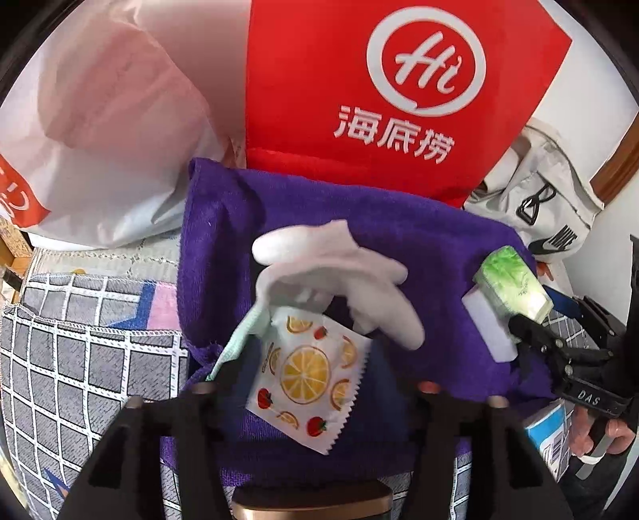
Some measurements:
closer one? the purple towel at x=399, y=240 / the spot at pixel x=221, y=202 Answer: Closer: the spot at pixel x=221, y=202
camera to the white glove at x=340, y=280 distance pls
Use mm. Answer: Close to 123 mm.
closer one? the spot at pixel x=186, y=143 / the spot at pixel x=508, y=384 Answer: The spot at pixel x=186, y=143 is closer to the camera.
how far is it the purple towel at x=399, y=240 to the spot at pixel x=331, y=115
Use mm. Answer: The distance is about 126 mm.
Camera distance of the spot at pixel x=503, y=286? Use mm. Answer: I'd estimate 156 mm.
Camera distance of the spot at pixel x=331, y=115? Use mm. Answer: The camera is 144 mm from the spot at pixel x=331, y=115.
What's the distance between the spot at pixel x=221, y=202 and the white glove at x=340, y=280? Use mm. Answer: It comes to 102 mm.
